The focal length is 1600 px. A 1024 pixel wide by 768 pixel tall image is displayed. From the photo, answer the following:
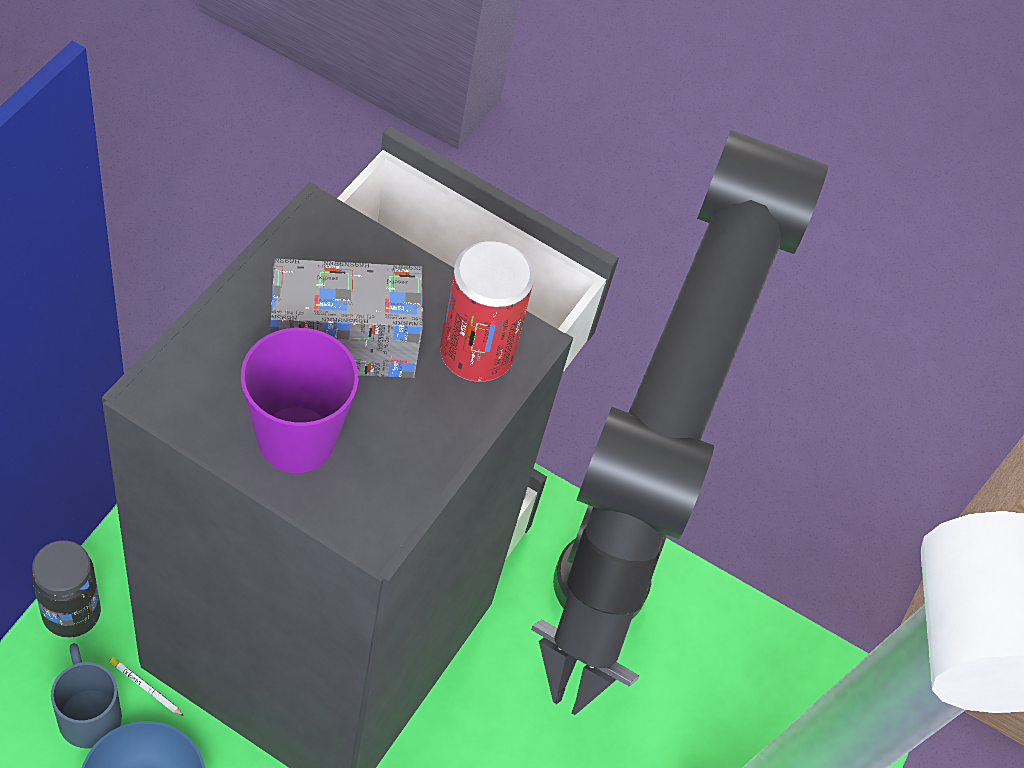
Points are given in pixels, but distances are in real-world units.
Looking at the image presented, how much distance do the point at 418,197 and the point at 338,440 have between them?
332 millimetres

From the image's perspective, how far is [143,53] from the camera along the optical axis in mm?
3361

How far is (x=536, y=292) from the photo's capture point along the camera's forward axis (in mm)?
1580

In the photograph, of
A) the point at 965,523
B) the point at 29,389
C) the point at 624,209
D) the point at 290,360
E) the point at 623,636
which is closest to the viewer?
the point at 965,523

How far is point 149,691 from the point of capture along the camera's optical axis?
5.854 feet

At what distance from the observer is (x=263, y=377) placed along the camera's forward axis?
1.297 meters

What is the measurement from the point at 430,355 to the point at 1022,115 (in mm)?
2611

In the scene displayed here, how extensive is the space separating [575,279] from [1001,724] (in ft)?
5.332

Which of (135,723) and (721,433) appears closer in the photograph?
(135,723)

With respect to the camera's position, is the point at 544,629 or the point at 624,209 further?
the point at 624,209

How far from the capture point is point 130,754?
1.739 meters

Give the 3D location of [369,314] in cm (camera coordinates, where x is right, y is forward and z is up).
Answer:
(-11.8, 131.9, 5.7)

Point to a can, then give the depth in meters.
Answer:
(485, 310), 1.300 meters

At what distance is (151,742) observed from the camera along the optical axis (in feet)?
5.716

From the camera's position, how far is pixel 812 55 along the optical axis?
363.8 cm

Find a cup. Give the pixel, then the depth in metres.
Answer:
[298, 392], 1.335 metres

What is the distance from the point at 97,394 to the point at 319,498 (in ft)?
3.982

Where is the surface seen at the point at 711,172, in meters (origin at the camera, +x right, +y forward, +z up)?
(0.425, 3.404, 0.450)

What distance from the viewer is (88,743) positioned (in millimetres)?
1734
